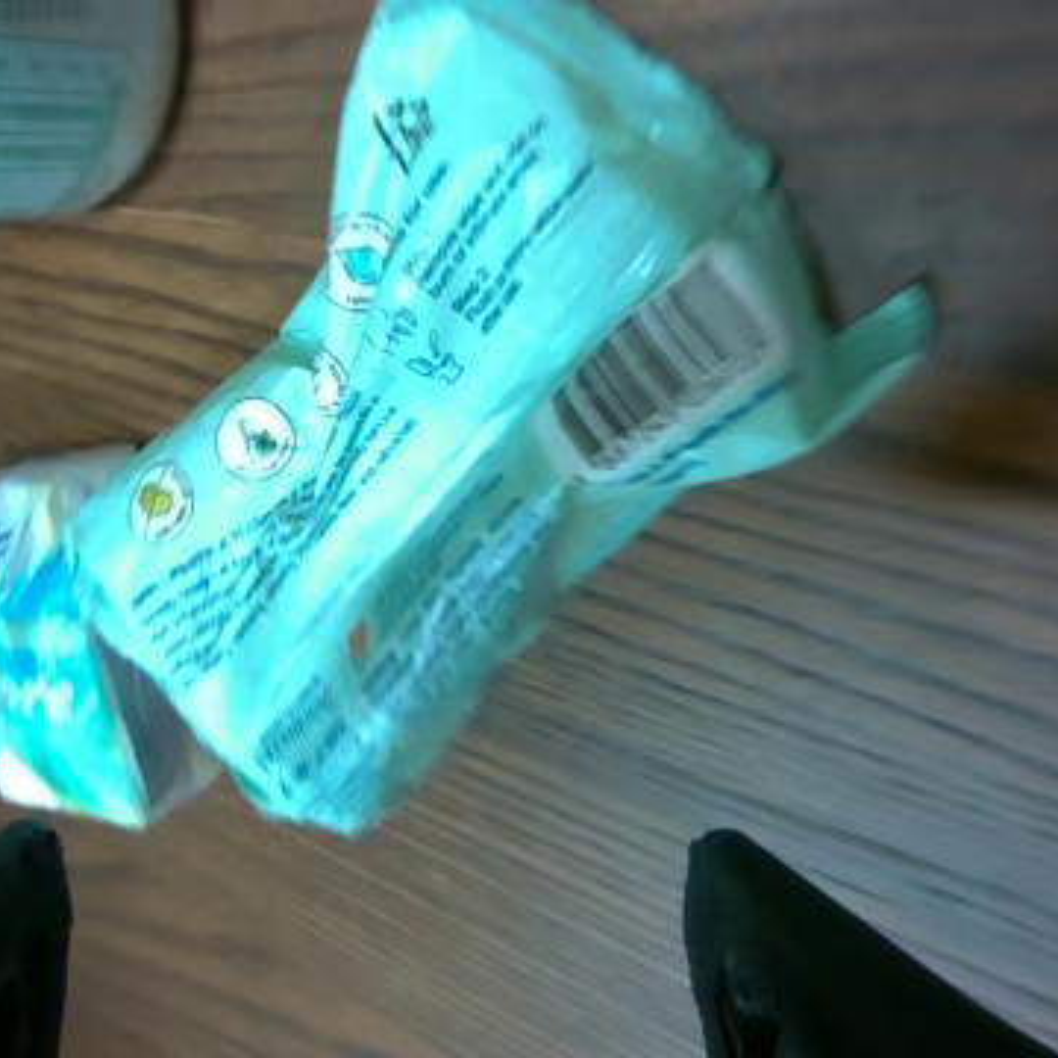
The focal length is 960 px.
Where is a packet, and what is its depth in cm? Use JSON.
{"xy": [556, 354], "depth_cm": 11.2}
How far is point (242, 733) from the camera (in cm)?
14.8
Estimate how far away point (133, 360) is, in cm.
18.8
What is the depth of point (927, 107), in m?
0.107
